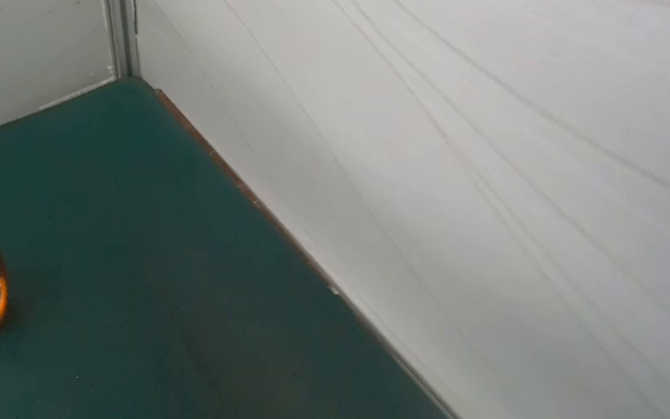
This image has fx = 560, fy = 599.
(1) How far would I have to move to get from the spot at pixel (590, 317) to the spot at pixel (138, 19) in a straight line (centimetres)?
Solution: 67.9 cm
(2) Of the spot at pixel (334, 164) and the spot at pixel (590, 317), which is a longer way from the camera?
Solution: The spot at pixel (334, 164)
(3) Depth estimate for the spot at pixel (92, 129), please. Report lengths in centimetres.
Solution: 73.8 cm
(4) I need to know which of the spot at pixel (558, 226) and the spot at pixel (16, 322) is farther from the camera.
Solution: The spot at pixel (16, 322)
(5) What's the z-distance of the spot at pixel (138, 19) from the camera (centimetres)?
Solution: 80.4 cm
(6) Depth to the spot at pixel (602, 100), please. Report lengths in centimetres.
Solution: 37.7 cm
